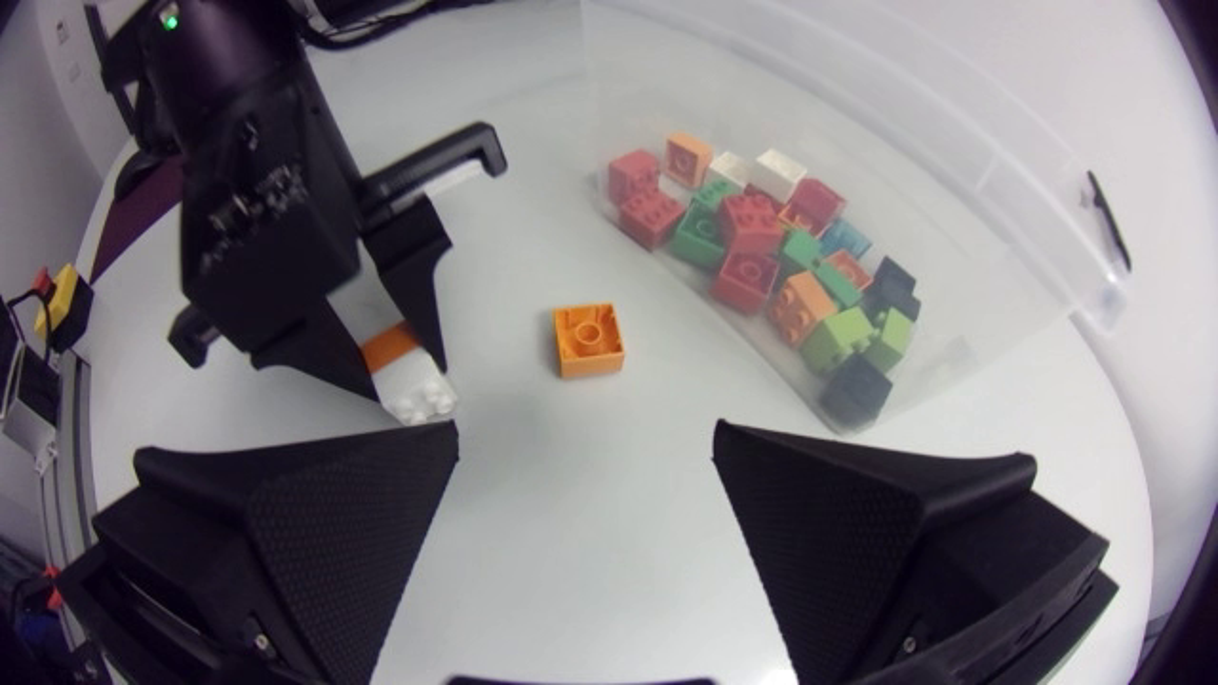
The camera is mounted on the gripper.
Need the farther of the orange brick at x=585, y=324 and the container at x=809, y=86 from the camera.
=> the orange brick
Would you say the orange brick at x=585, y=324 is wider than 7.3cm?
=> nope
